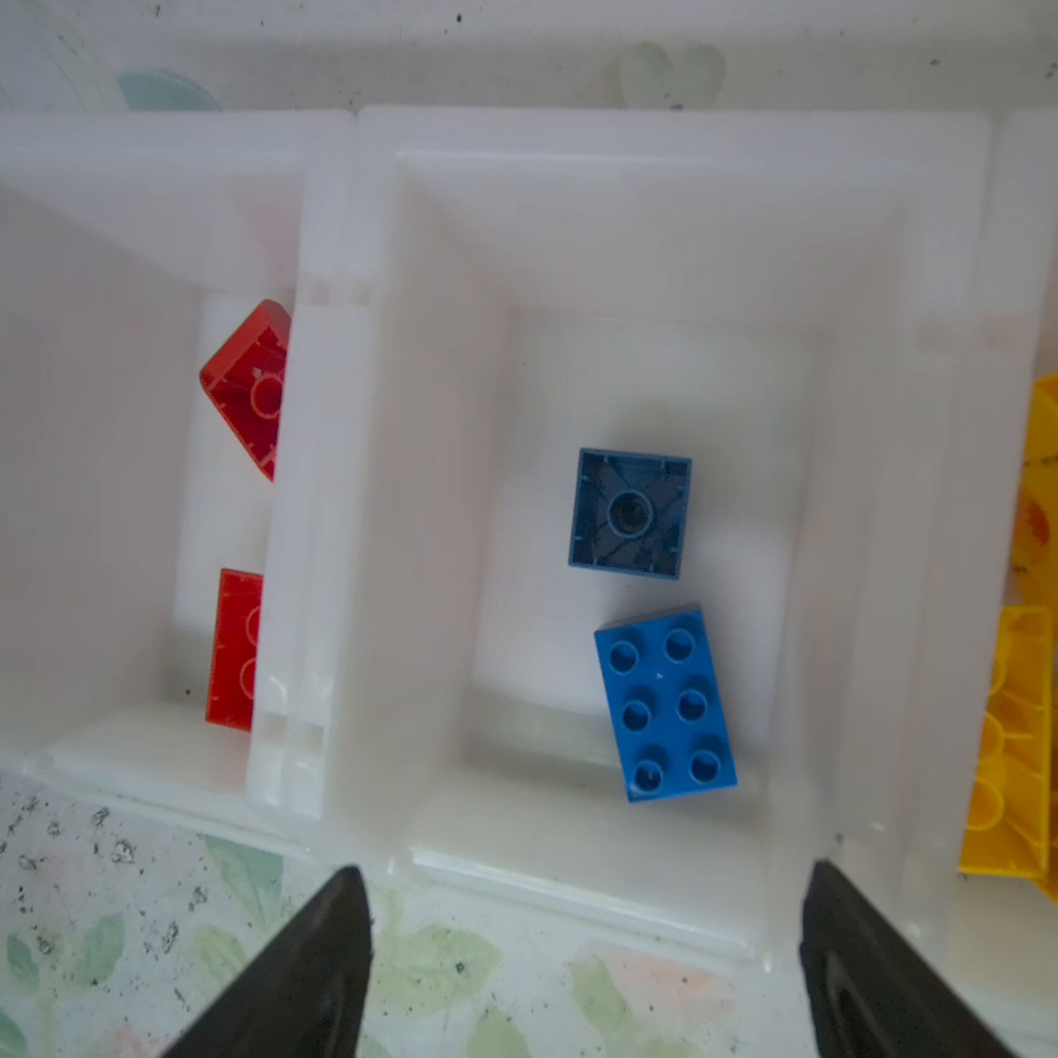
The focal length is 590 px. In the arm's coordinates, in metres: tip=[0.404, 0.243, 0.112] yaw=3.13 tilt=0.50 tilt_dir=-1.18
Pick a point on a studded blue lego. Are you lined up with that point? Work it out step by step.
Studded blue lego: pixel (657, 655)
Where the gripper would land: (643, 741)
Gap right in the image ~ 0.003 m
Gap up in the image ~ 0.023 m
Image right, in the arm's axes = (cos(yaw), sin(yaw)) = (cos(3.13), sin(3.13)) = (-1.000, 0.012)
Image up, in the arm's axes = (-sin(yaw), cos(yaw)) = (-0.012, -1.000)
Move = gap right * image right + gap up * image up = 0.003 * (-1.000, 0.012) + 0.023 * (-0.012, -1.000) = (-0.003, -0.023) m
Target = tip + move = (0.404, 0.243) + (-0.003, -0.023) = (0.401, 0.220) m
Distance to move = sqrt((-0.003)**2 + (-0.023)**2) = 0.023 m
Lined up (within 0.02 m)? 0.023 >= 0.02, so no
